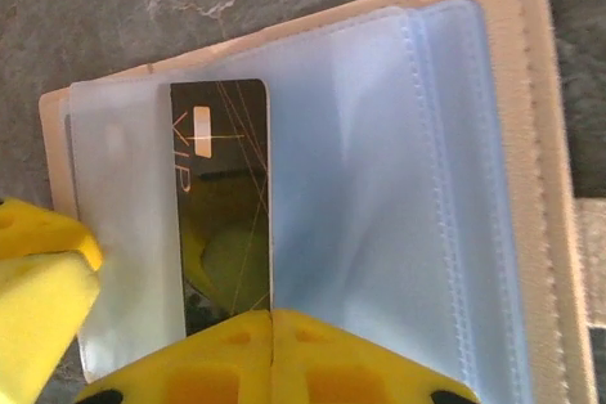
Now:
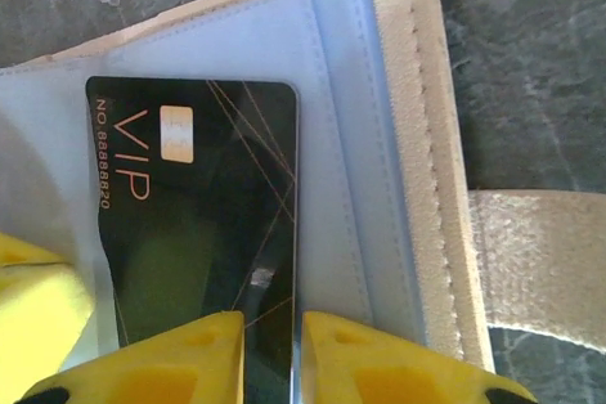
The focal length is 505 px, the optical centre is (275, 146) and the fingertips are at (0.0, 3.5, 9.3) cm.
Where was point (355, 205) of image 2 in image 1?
[457, 209]
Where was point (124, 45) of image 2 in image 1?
[223, 57]
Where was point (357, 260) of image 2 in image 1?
[456, 260]
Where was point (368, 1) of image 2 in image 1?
[480, 23]
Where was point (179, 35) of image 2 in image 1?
[279, 49]
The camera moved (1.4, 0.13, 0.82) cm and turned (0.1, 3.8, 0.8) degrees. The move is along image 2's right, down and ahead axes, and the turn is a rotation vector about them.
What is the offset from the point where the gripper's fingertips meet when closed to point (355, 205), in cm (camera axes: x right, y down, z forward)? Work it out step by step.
Match in image 1: (457, 209)
Lens distortion: small
With the camera's turn undone = (457, 209) rotated by (-0.1, -3.8, -0.8) degrees = (421, 206)
Shift in x = 421 - 355 = 66 px
Pixels from centre = 421 - 275 = 146 px
Depth = (focal length · move right - pixels from centre · move ahead) / shift = (505 · 1.4 - 146 · 0.82) / 66 = (707 - 119.72) / 66 = 587.28 / 66 = 8.9 cm
Right of the camera = (x - centre x) · depth / focal length = (355 - 275) · 8.9 / 505 = 1.4 cm
Down from the camera = (y - centre y) · depth / focal length = (205 - 146) · 8.9 / 505 = 1.0 cm
Offset = (right, down, depth) - fingertips = (1.4, 1.0, 8.9) - (0.0, 3.5, 9.3) = (1.4, -2.5, -0.4) cm
If I closed now, would that point be between the fingertips? no
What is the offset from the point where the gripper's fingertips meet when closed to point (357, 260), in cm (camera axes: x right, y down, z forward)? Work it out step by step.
Match in image 1: (456, 260)
Lens distortion: small
With the camera's turn undone = (456, 260) rotated by (-0.1, -3.8, -0.8) degrees = (421, 256)
Shift in x = 421 - 357 = 64 px
Pixels from centre = 421 - 275 = 146 px
Depth = (focal length · move right - pixels from centre · move ahead) / shift = (505 · 1.4 - 146 · 0.82) / 64 = (707 - 119.72) / 64 = 587.28 / 64 = 9.2 cm
Right of the camera = (x - centre x) · depth / focal length = (357 - 275) · 9.2 / 505 = 1.5 cm
Down from the camera = (y - centre y) · depth / focal length = (260 - 146) · 9.2 / 505 = 2.1 cm
Offset = (right, down, depth) - fingertips = (1.5, 2.1, 9.2) - (0.0, 3.5, 9.3) = (1.5, -1.4, -0.1) cm
If I closed now, would that point be between the fingertips? maybe
